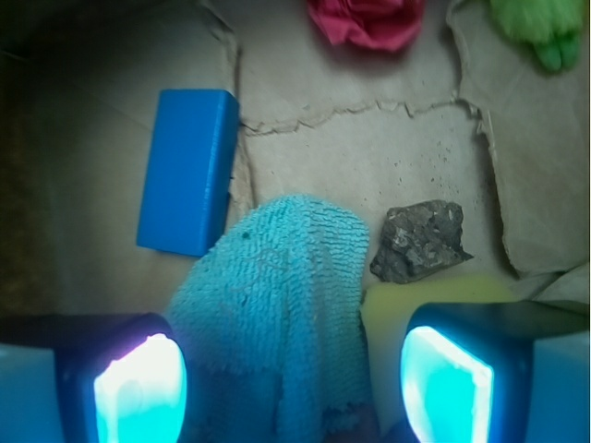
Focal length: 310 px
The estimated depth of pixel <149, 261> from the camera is 13 centimeters.
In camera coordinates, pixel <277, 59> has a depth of 13 centimeters.
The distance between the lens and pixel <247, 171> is 12 centimeters.
